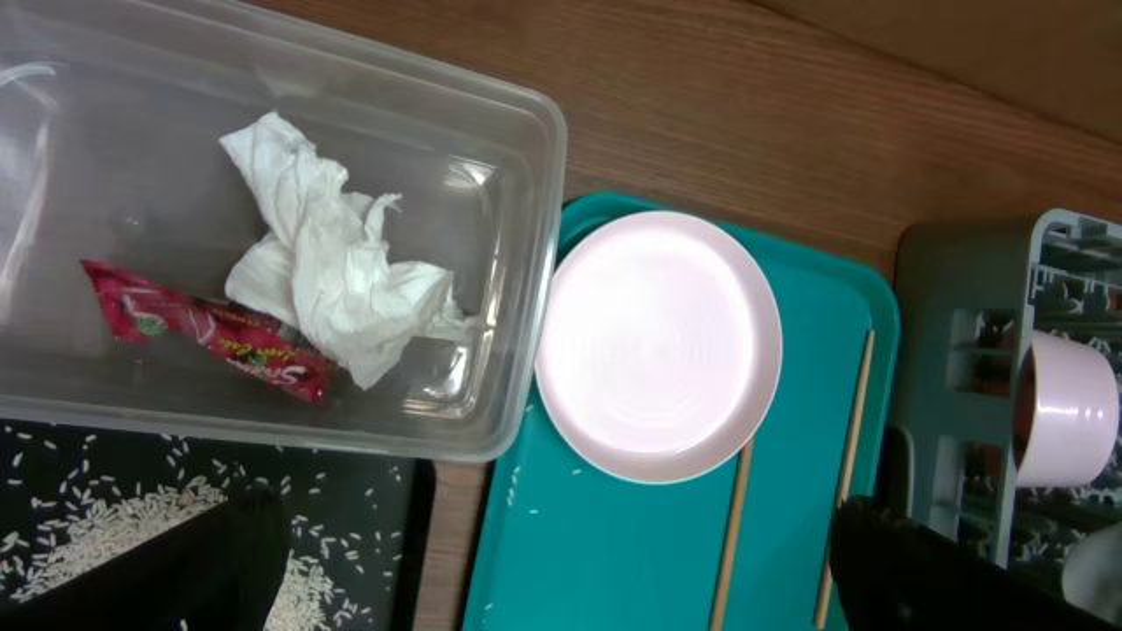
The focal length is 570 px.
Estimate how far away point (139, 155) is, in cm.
32.0
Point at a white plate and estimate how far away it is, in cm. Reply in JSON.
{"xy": [660, 356], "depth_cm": 40.8}
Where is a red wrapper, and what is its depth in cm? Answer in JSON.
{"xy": [146, 309], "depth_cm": 30.1}
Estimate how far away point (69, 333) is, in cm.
31.0
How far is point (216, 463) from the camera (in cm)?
33.1
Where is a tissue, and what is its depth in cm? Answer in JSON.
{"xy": [312, 277], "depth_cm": 30.0}
